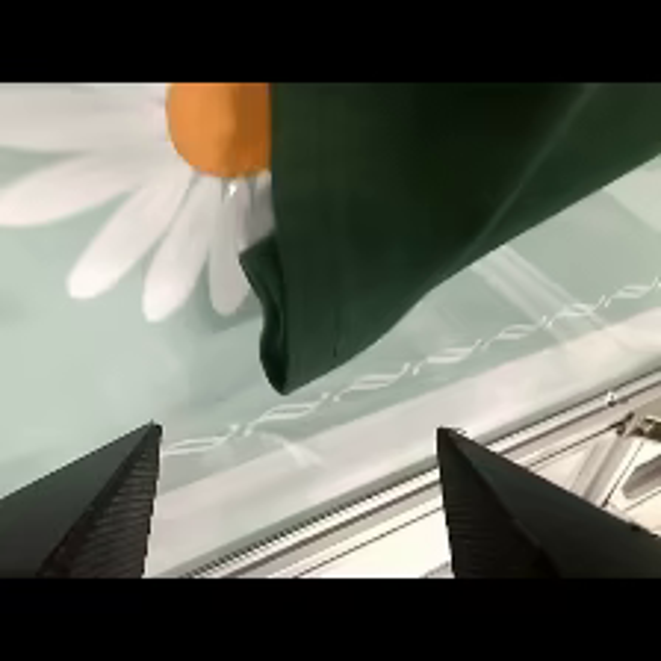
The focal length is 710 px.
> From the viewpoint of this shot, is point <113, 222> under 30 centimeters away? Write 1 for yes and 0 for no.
1
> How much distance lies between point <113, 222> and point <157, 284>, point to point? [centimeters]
2.3 centimeters
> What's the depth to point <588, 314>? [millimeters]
313 millimeters
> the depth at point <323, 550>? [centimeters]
31.4 centimeters
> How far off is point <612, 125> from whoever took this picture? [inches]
9.0 inches
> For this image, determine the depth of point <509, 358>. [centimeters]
30.2 centimeters
